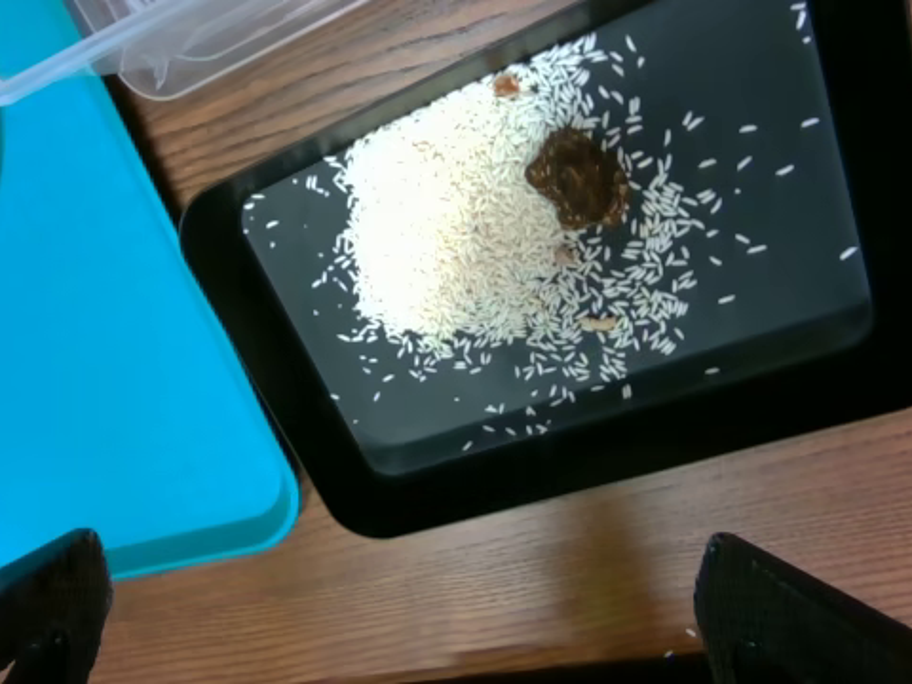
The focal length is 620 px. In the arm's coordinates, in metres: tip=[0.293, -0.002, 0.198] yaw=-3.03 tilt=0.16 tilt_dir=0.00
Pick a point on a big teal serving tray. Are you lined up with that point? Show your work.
Big teal serving tray: pixel (31, 358)
Where the gripper would land: (472, 241)
Error right in the picture ≈ -0.249 m
Error up in the picture ≈ -0.081 m
Picture right, in the arm's axes = (cos(yaw), sin(yaw)) = (cos(-3.03), sin(-3.03)) = (-0.994, -0.111)
Picture up, in the arm's axes = (-sin(yaw), cos(yaw)) = (0.111, -0.994)
Move = error right × picture right + error up × picture up = -0.249 × (-0.994, -0.111) + (-0.081) × (0.111, -0.994) = (0.239, 0.108) m
Goal = tip + move = (0.293, -0.002) + (0.239, 0.108) = (0.532, 0.106) m
Length of the move = √(0.239² + 0.108²) = 0.262 m
Lined up (within 0.02 m)? 0.262 ≥ 0.02, so no
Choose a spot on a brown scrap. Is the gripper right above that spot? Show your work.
Brown scrap: pixel (576, 173)
Where the gripper would land: (472, 241)
Error right in the picture ≈ 0.039 m
Error up in the picture ≈ 0.034 m
Picture right, in the arm's axes = (cos(yaw), sin(yaw)) = (cos(-3.03), sin(-3.03)) = (-0.994, -0.111)
Picture up, in the arm's axes = (-sin(yaw), cos(yaw)) = (0.111, -0.994)
Move = error right × picture right + error up × picture up = 0.039 × (-0.994, -0.111) + 0.034 × (0.111, -0.994) = (-0.035, -0.038) m
Goal = tip + move = (0.293, -0.002) + (-0.035, -0.038) = (0.258, -0.040) m
Length of the move = √((-0.035)² + (-0.038)²) = 0.052 m
Lined up (within 0.02 m)? 0.052 ≥ 0.02, so no
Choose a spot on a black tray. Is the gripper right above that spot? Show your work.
Black tray: pixel (829, 361)
Where the gripper would land: (472, 241)
Error right in the picture ≈ 0.160 m
Error up in the picture ≈ -0.046 m
Picture right, in the arm's axes = (cos(yaw), sin(yaw)) = (cos(-3.03), sin(-3.03)) = (-0.994, -0.111)
Picture up, in the arm's axes = (-sin(yaw), cos(yaw)) = (0.111, -0.994)
Move = error right × picture right + error up × picture up = 0.160 × (-0.994, -0.111) + (-0.046) × (0.111, -0.994) = (-0.164, 0.028) m
Goal = tip + move = (0.293, -0.002) + (-0.164, 0.028) = (0.129, 0.026) m
Length of the move = √((-0.164)² + 0.028²) = 0.166 m
Lined up (within 0.02 m)? 0.166 ≥ 0.02, so no
